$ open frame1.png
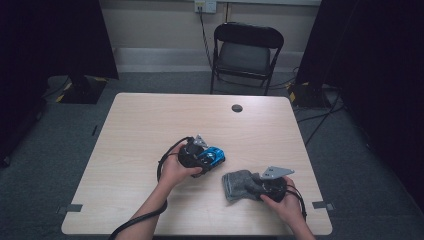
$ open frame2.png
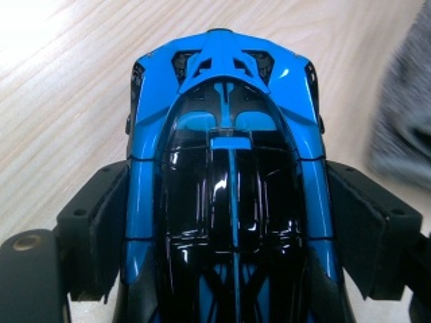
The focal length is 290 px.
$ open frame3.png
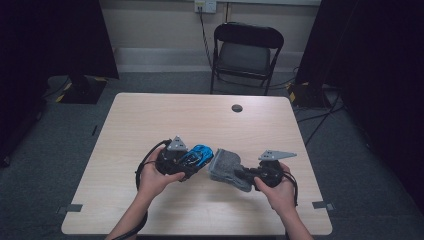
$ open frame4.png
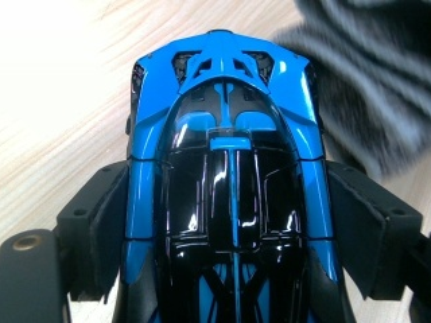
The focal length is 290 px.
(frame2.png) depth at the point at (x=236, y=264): 7.7 cm
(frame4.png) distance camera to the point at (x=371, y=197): 7.3 cm
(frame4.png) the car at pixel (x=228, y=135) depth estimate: 8.5 cm
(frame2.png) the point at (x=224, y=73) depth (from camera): 9.4 cm
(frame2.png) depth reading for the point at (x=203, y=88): 9.4 cm
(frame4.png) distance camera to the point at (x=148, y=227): 8.0 cm
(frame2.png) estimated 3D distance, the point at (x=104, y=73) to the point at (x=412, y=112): 16.2 cm
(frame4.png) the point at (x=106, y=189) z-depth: 7.3 cm
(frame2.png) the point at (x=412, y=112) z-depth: 15.6 cm
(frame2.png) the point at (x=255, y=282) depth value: 7.7 cm
